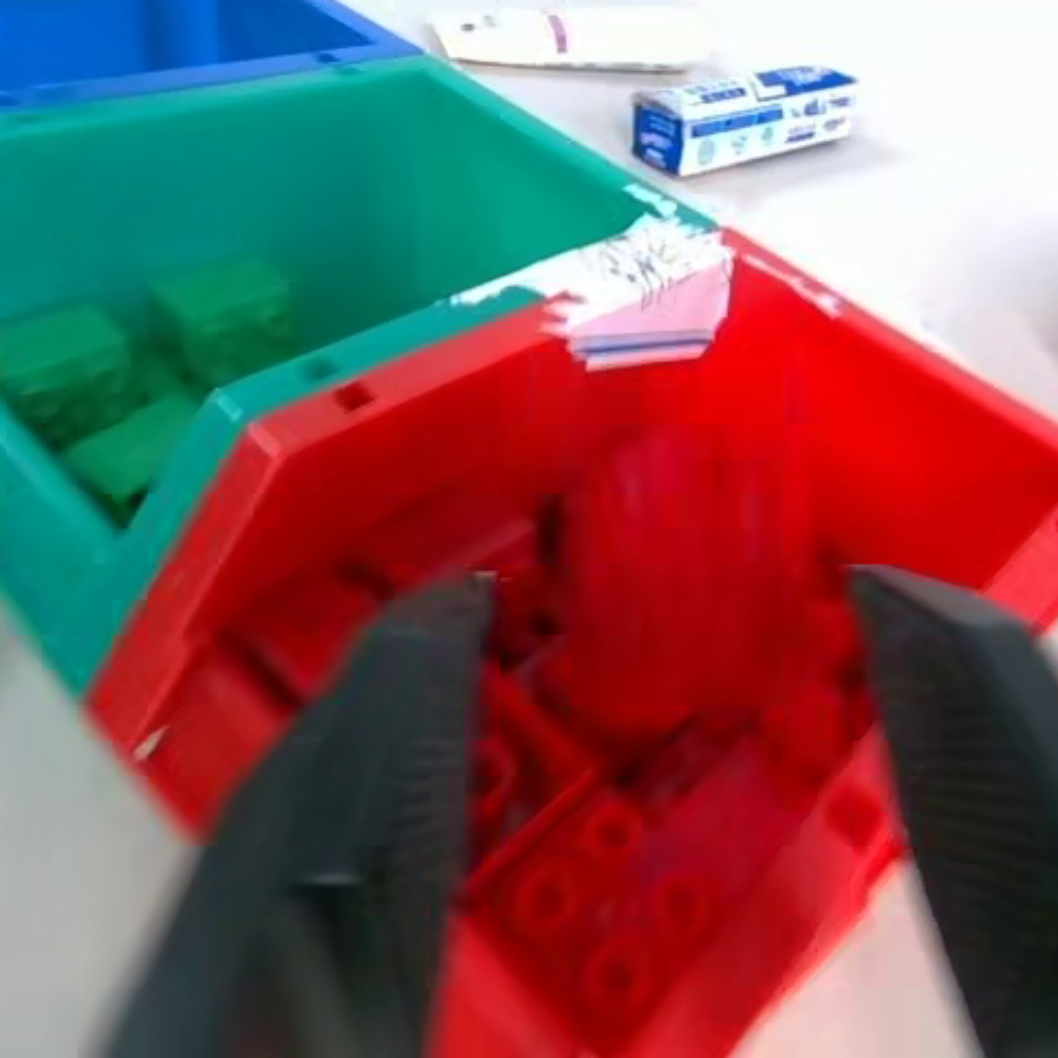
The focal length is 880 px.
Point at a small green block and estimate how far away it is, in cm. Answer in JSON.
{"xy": [223, 314], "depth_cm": 24.0}
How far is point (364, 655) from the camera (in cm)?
7.4
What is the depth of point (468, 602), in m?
0.09
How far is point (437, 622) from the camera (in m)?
0.08
